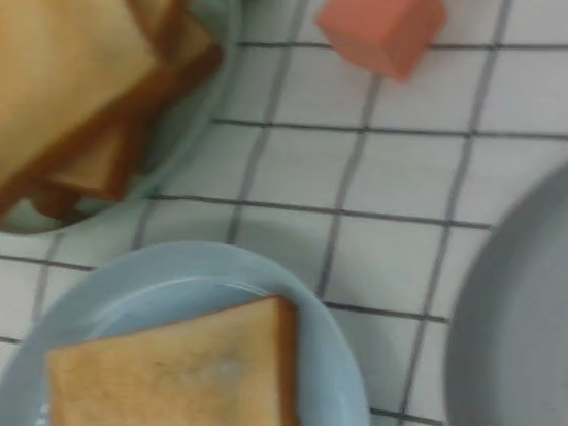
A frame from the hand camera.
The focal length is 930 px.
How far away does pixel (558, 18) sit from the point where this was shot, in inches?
15.4 in.
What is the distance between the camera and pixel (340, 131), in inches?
16.3 in.
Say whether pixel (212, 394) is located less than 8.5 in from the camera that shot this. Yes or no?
no
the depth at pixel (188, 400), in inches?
It's about 15.0 in away.
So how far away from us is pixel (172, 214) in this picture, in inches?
17.2 in from the camera.
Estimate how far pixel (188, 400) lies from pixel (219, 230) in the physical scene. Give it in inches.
Around 3.2 in, point to point.
